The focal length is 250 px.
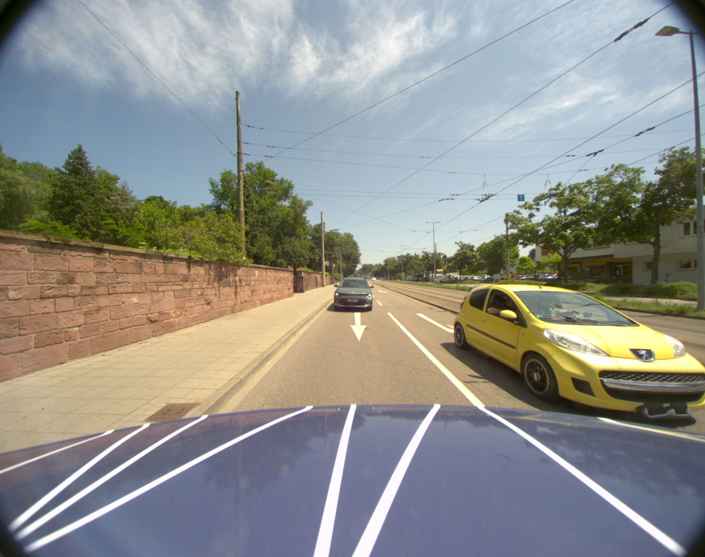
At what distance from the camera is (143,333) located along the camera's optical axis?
5.37 meters

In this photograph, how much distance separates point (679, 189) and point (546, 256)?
20.3 m

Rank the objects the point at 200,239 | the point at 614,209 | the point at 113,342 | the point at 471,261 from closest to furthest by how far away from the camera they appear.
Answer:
the point at 113,342
the point at 200,239
the point at 614,209
the point at 471,261

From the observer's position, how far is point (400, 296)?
2170 centimetres

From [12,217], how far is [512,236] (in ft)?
167

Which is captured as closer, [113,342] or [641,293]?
[113,342]

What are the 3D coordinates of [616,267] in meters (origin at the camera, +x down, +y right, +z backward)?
(-1.96, 36.56, -34.47)

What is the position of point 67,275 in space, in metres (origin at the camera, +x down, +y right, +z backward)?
(-0.09, -4.60, -3.98)

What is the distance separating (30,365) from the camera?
3.51 m

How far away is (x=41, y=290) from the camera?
365cm

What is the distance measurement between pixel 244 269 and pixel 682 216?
35.5 meters

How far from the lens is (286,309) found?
1159 cm

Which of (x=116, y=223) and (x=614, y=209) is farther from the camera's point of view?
(x=116, y=223)

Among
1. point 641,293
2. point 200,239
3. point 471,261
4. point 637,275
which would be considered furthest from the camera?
point 471,261

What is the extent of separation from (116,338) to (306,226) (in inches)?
1732

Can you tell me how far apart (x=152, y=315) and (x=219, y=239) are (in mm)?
3394

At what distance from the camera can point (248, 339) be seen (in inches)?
242

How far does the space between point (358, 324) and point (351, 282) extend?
172 inches

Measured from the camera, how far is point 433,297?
19.1 m

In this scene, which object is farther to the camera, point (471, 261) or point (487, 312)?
point (471, 261)

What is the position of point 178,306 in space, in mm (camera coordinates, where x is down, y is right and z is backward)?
(655, -4553, -6434)

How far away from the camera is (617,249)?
1067 inches

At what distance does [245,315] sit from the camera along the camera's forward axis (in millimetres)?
9778
